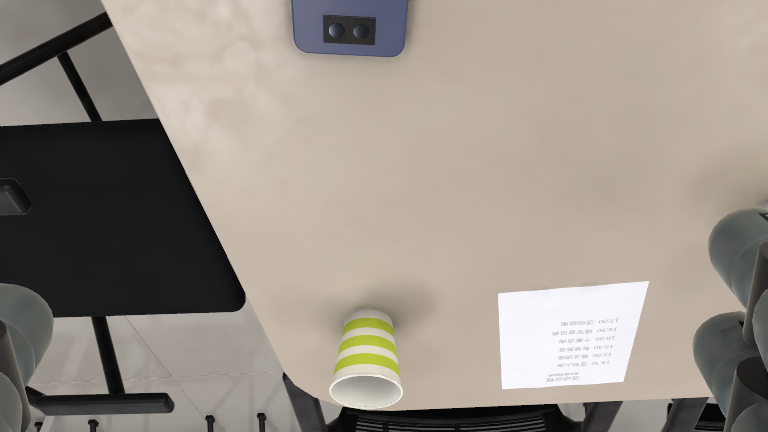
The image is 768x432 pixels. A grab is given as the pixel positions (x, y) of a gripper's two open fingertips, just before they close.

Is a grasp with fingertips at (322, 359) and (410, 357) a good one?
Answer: Yes

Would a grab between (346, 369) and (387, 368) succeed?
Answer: No

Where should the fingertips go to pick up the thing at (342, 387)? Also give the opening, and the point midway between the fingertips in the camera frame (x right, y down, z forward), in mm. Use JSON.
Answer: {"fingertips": [[323, 363], [410, 366]], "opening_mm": 90, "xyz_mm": [-17, 153, 638]}

